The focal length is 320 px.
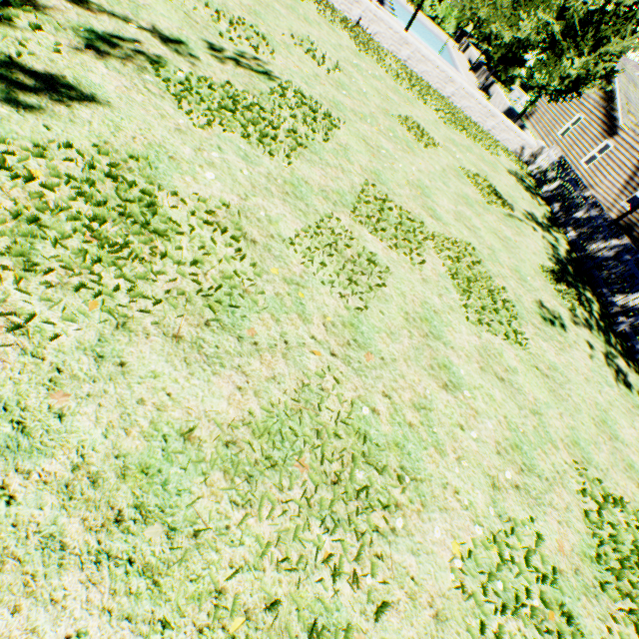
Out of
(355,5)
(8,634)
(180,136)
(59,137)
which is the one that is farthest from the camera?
(355,5)

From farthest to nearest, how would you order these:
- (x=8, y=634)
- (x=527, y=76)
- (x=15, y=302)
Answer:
1. (x=527, y=76)
2. (x=15, y=302)
3. (x=8, y=634)

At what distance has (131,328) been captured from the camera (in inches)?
98.3

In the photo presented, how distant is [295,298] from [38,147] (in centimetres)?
272

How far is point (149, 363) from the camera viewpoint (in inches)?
95.5

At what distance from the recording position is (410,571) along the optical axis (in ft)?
8.44

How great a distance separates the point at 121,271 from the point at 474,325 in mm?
4843

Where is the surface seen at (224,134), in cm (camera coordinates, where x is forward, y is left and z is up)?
(450, 134, 261)

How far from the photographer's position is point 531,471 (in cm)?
394

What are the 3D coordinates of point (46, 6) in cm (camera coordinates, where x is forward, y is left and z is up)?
(406, 347, 398)

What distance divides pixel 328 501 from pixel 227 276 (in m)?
2.22

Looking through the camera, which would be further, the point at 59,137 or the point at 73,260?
the point at 59,137

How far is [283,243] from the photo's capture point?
12.8ft

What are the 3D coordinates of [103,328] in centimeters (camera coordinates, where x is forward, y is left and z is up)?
(240, 162, -7)

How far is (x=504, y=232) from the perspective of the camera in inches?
333

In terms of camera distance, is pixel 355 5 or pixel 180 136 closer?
pixel 180 136

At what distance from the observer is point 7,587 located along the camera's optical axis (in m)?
1.57

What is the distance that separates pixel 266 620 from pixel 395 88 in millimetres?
13584

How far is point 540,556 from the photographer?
10.8 ft

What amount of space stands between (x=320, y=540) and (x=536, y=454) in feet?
11.0

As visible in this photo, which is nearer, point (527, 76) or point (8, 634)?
point (8, 634)

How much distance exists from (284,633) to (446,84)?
1826 centimetres

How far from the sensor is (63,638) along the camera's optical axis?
1570mm
